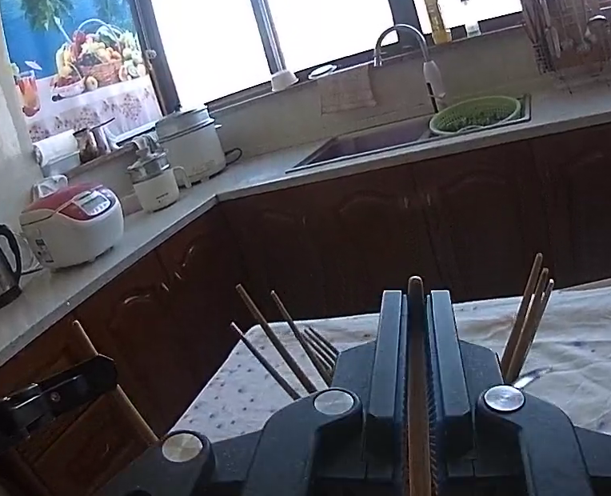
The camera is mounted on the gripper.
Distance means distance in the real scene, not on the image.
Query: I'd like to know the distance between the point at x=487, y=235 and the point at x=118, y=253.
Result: About 1100 mm.
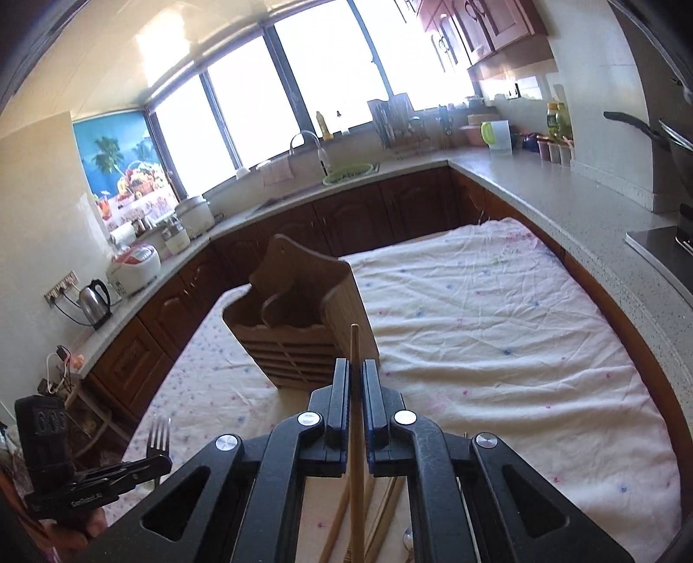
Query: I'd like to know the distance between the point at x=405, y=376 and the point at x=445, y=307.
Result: About 129 mm.
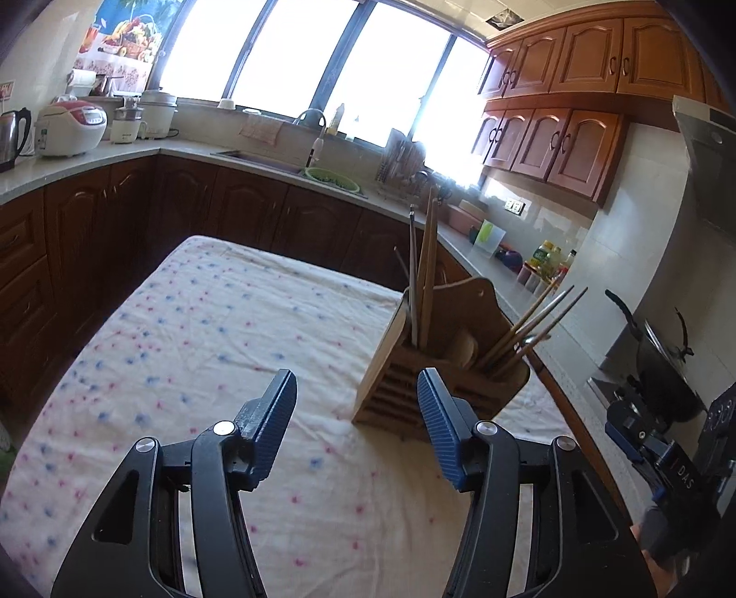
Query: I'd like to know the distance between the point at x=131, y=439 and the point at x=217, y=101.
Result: About 2088 mm.
